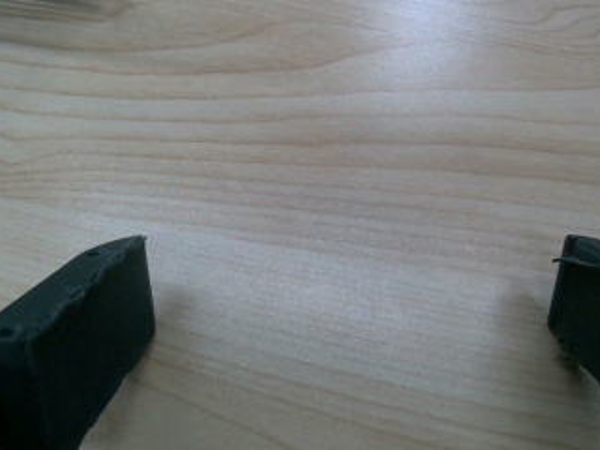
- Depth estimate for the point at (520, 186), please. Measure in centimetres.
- about 11.1 centimetres
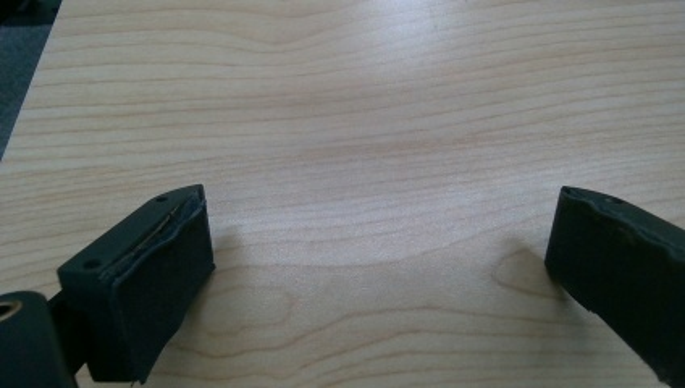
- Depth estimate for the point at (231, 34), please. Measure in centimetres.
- about 13.5 centimetres
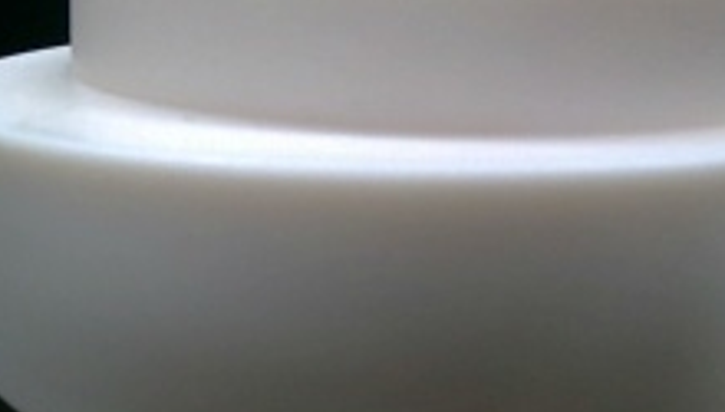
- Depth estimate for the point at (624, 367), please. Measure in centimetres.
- about 5.2 centimetres
